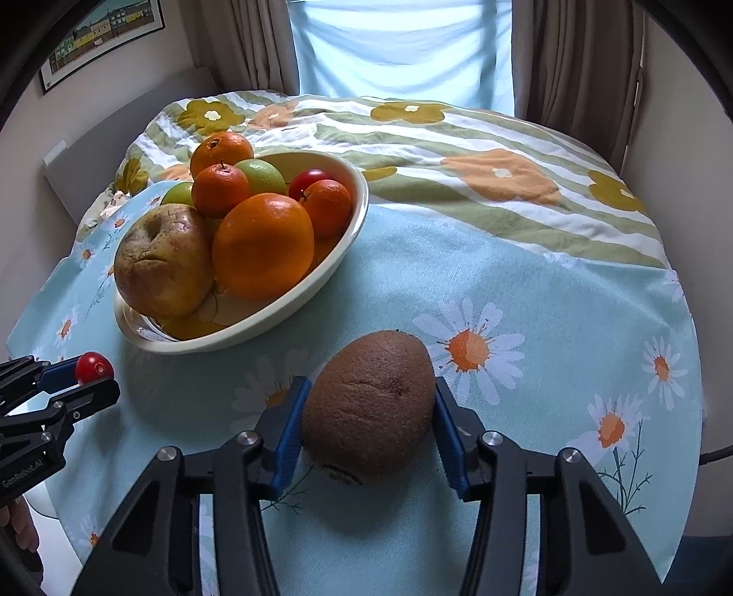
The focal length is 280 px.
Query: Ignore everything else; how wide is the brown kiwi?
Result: 0.047 m.
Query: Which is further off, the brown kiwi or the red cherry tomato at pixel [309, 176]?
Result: The red cherry tomato.
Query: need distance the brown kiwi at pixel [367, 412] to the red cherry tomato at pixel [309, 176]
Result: 0.169 m.
